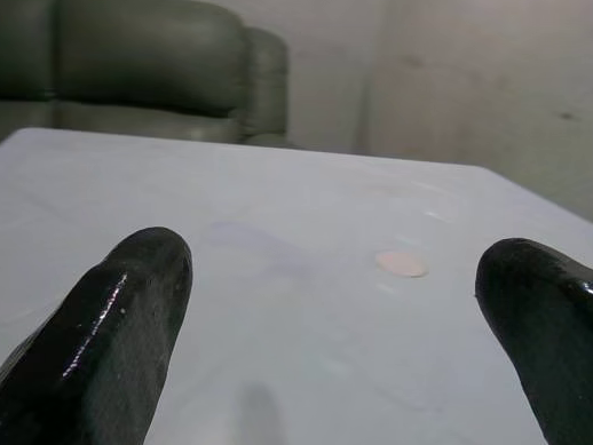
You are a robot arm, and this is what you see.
1. Say the depth of pixel [587, 303]. Report lengths in cm.
6.9 centimeters
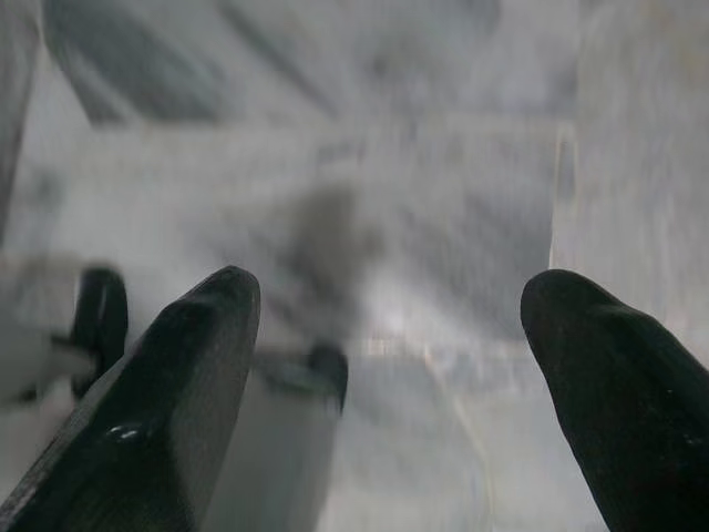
2. Say the depth of pixel [524, 384]. Report lengths in cm.
61.7 centimeters
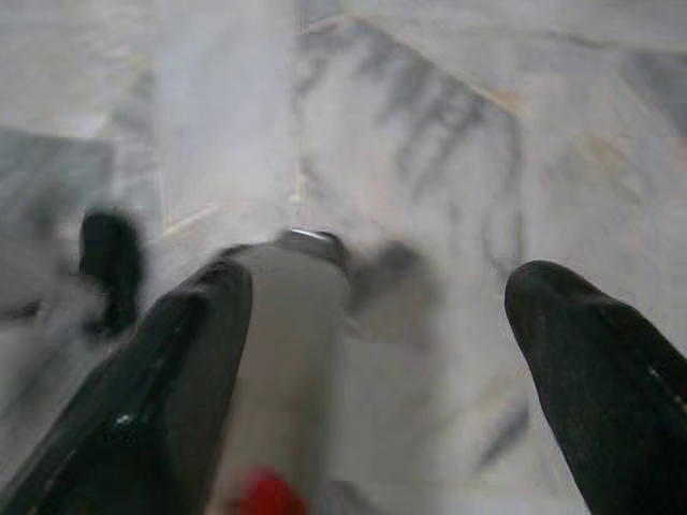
3. Say the depth of pixel [421, 187]. Report lengths in cm.
62.0 centimeters
